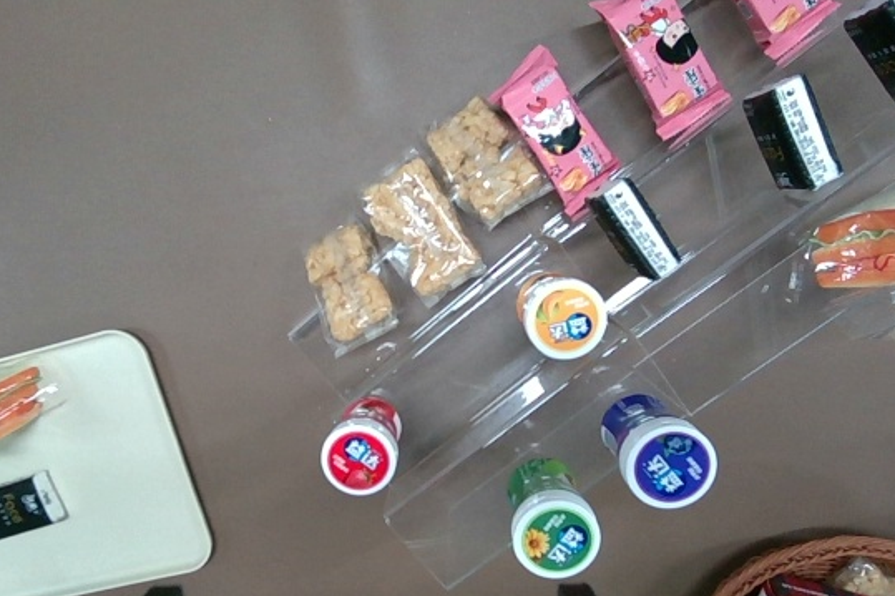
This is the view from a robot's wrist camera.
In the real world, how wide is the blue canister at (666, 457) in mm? Roughly 52 millimetres.
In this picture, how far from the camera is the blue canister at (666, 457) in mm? The blue canister at (666, 457) sits about 387 millimetres away.
